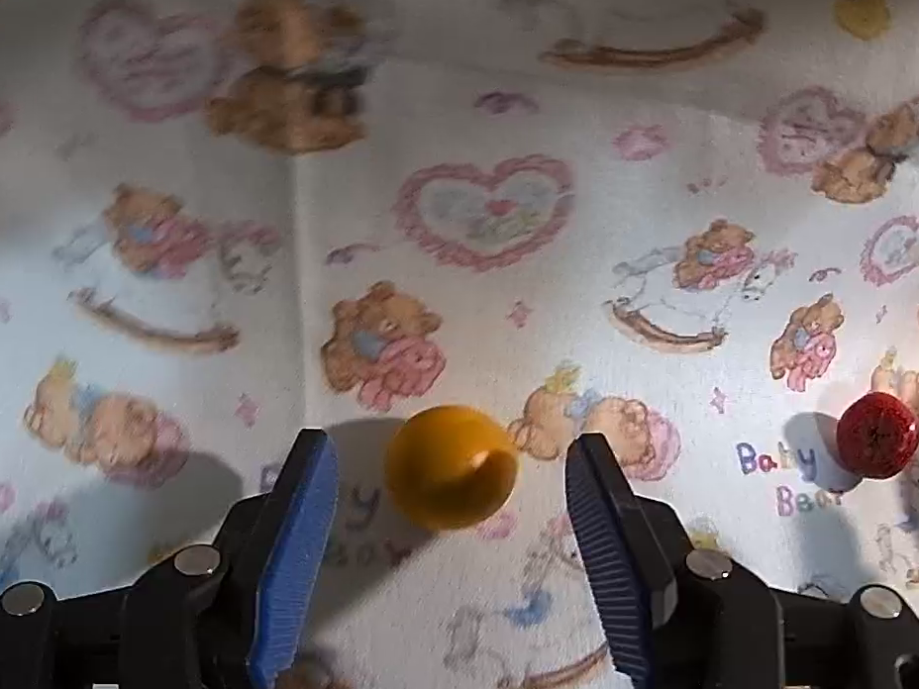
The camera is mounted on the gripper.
Guess how far the small orange fruit @ [453, 466] is from the lens. (Unit: inches)
=> I'd say 4.9 inches.
Can you estimate how far the small orange fruit @ [453, 466] is from the small red fruit @ [877, 433]? (Unit: inches)
=> Estimated: 5.2 inches.
Does the small orange fruit @ [453, 466] have a width larger than 3 inches? Yes or no?
=> No.
